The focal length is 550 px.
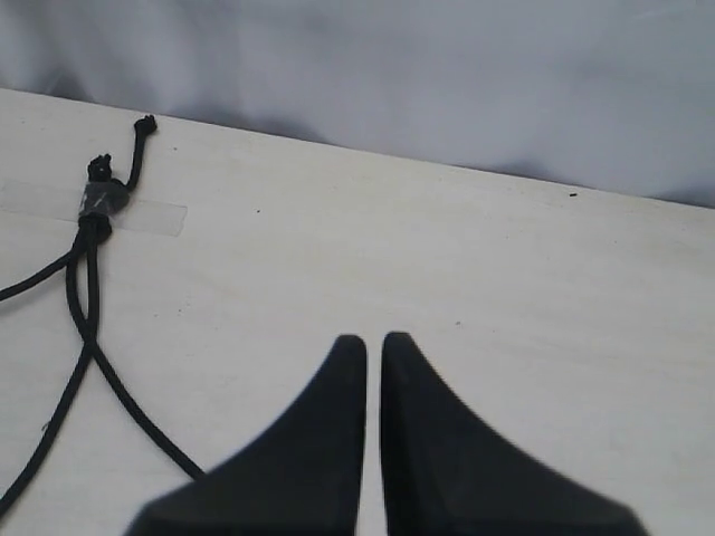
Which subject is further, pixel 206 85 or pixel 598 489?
pixel 206 85

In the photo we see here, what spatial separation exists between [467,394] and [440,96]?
24.1 centimetres

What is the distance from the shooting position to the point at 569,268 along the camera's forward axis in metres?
0.451

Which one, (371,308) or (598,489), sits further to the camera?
(371,308)

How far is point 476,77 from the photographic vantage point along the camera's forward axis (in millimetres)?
440

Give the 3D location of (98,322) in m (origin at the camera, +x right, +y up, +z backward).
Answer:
(-0.177, -0.052, -0.381)

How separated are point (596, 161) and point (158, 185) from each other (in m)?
0.379

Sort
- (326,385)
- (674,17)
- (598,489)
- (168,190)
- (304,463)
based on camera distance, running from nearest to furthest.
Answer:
(304,463)
(326,385)
(598,489)
(674,17)
(168,190)

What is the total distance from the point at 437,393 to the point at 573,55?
0.395 metres

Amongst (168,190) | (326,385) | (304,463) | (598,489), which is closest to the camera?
(304,463)

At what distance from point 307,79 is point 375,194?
0.113 metres

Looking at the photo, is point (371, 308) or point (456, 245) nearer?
point (371, 308)

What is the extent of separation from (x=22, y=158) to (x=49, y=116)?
5.4 centimetres

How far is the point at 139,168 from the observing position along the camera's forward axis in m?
0.464

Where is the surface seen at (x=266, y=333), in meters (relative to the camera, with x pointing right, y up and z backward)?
(-0.063, -0.062, -0.388)

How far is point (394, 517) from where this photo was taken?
3.52 inches

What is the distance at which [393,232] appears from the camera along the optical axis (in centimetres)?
45.5

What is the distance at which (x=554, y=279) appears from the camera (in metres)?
0.443

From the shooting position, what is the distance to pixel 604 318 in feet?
1.394

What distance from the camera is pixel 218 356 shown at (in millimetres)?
374

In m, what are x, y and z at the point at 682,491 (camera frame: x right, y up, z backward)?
(0.207, -0.156, -0.352)

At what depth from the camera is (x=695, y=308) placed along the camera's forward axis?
0.440 meters

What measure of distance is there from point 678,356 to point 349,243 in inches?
10.25
